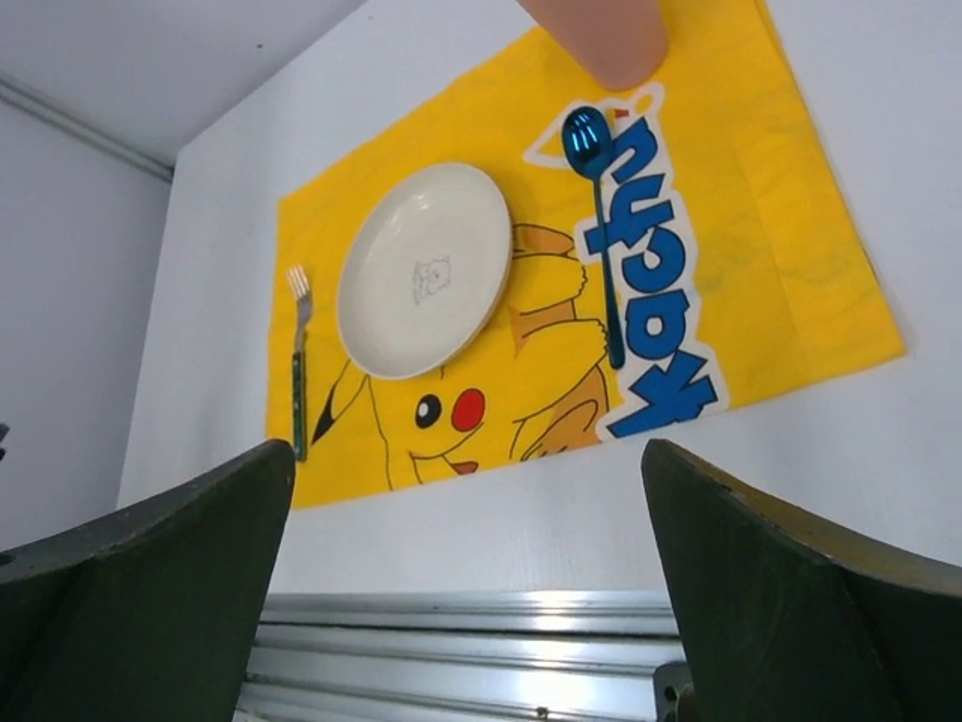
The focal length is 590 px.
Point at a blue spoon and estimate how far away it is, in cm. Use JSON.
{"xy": [585, 139], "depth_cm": 43.8}
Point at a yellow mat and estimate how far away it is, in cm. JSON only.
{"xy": [797, 226], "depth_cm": 34.2}
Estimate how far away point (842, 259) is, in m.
0.32
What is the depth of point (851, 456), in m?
0.30
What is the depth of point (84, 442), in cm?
85.1
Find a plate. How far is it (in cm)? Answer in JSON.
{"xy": [424, 271], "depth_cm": 52.7}
